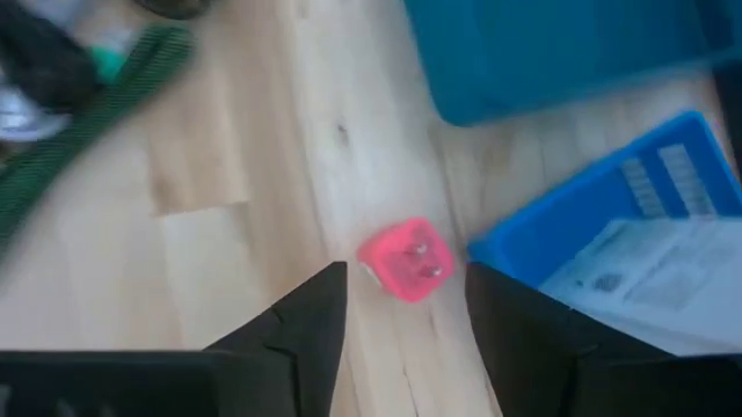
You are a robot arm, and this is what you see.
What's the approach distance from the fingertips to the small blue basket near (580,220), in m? 0.132 m.
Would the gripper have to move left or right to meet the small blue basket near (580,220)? The small blue basket near (580,220)? right.
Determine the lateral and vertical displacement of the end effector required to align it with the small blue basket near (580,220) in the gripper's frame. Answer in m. Go 0.125 m right and 0.036 m down.
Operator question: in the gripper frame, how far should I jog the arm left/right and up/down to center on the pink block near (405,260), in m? It's 0.005 m right and 0.028 m down.
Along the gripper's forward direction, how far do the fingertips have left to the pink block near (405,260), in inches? About 2.5 in along the axis.
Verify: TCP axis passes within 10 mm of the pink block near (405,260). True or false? False
